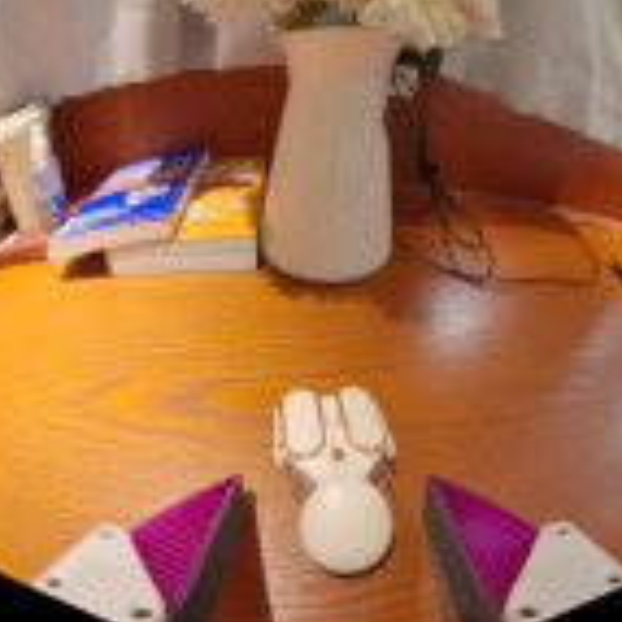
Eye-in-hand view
more distant: the spot at 393,224 or the spot at 393,337:
The spot at 393,224.
line length the spot at 102,332 to the spot at 393,337:
9.5in.
line length the spot at 393,224 to the spot at 380,228:
4.6in.
the spot at 380,228 camera depth:
12.9in.
excess range of the spot at 567,145 relative to the spot at 137,245:
5.6in.
measured depth of the spot at 102,332:
11.3in.
depth of the spot at 280,384:
10.1in.
